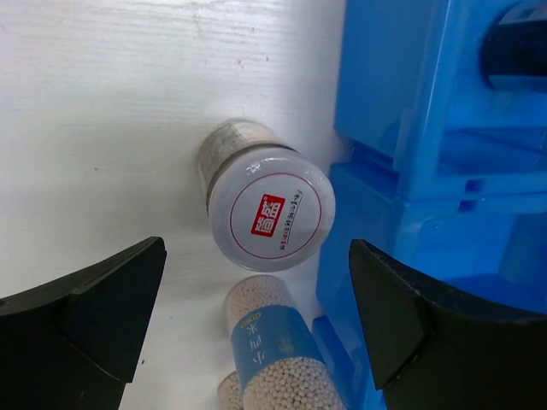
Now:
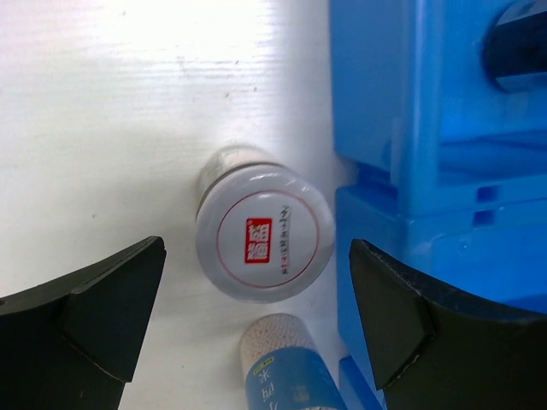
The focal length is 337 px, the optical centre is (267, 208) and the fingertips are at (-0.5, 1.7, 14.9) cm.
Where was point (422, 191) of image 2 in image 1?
[422, 179]
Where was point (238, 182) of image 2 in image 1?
[258, 162]
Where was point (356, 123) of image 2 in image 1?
[362, 105]
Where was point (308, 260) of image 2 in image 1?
[306, 239]
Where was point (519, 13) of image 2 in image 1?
[520, 16]
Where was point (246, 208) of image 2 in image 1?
[264, 186]
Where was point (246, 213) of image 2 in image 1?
[263, 190]
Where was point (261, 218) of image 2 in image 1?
[276, 196]
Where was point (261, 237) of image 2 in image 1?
[271, 214]
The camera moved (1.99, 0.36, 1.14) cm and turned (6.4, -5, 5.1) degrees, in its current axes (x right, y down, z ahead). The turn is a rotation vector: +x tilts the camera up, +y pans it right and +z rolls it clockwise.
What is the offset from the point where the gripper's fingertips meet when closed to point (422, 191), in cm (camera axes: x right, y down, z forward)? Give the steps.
Match in image 1: (422, 179)
Lens distortion: small
With the camera's turn undone = (422, 179) rotated by (-6.4, 5, -5.1) degrees = (456, 201)
Shift in x = 456 - 422 = 34 px
Pixels from centre = 456 - 267 = 189 px
Depth = (focal length × move right - pixels from centre × move ahead) / shift = (337 × 1.99 - 189 × 1.14) / 34 = (670.63 - 215.46) / 34 = 455.17 / 34 = 13.4 cm
Right of the camera = (x - centre x) × depth / focal length = (422 - 267) × 13.4 / 337 = 6.2 cm
Down from the camera = (y - centre y) × depth / focal length = (191 - 208) × 13.4 / 337 = -0.7 cm
Offset = (right, down, depth) - fingertips = (6.2, -0.7, 13.4) - (-0.5, 1.7, 14.9) = (6.7, -2.4, -1.5) cm
Would closing now pinch that exact spot? no
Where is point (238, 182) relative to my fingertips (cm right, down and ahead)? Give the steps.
Match in image 1: (258, 162)
Lens distortion: small
With the camera's turn undone = (258, 162) rotated by (-6.4, 5, -5.1) degrees = (285, 200)
Shift in x = 285 - 238 = 47 px
Pixels from centre = 285 - 267 = 18 px
Depth = (focal length × move right - pixels from centre × move ahead) / shift = (337 × 1.99 - 18 × 1.14) / 47 = (670.63 - 20.52) / 47 = 650.11 / 47 = 13.8 cm
Right of the camera = (x - centre x) × depth / focal length = (238 - 267) × 13.8 / 337 = -1.2 cm
Down from the camera = (y - centre y) × depth / focal length = (182 - 208) × 13.8 / 337 = -1.1 cm
Offset = (right, down, depth) - fingertips = (-1.2, -1.1, 13.8) - (-0.5, 1.7, 14.9) = (-0.7, -2.8, -1.1) cm
Would closing now pinch that exact spot? no
